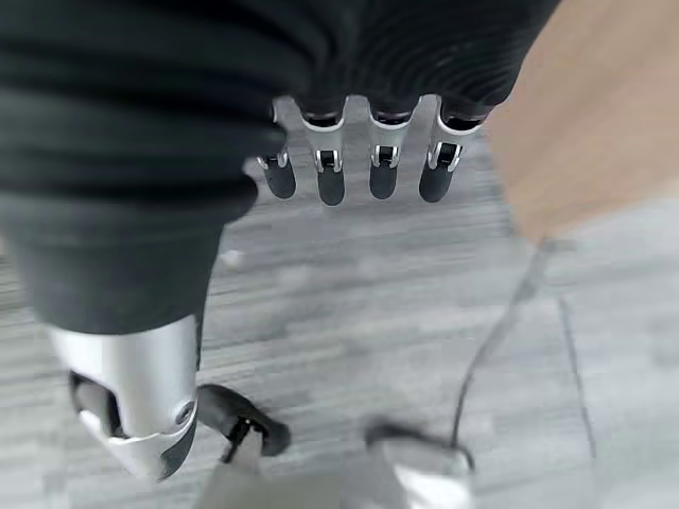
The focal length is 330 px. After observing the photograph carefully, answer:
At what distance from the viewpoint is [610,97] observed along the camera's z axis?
39.4 cm

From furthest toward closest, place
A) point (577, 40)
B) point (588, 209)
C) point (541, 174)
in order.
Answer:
point (541, 174) → point (588, 209) → point (577, 40)

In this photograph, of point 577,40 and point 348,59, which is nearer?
point 348,59

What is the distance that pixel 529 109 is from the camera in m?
0.54

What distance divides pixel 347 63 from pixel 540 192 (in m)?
0.63

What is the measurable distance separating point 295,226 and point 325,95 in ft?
1.86

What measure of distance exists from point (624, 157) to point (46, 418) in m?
1.00

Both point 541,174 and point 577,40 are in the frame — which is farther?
point 541,174

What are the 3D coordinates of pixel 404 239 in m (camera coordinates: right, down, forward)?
(0.155, -0.060, 0.637)

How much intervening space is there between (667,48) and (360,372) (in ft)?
1.87

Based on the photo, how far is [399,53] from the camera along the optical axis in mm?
71

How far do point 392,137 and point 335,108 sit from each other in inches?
1.43

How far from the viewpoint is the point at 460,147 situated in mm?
144

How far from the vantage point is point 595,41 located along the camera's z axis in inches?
15.40

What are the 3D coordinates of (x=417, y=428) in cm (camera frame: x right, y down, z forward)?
(16.6, 28.0, 59.2)

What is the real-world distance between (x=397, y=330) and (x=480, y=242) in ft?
0.74

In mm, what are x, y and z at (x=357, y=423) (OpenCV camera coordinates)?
(61, 275, 600)

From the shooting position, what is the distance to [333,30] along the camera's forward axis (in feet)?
0.21

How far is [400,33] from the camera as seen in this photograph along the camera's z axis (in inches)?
2.64

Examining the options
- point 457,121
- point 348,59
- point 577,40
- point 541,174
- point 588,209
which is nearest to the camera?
point 348,59

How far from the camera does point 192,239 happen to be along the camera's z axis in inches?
2.43

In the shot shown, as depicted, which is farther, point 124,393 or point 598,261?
point 598,261

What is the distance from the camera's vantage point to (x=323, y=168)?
17.3cm
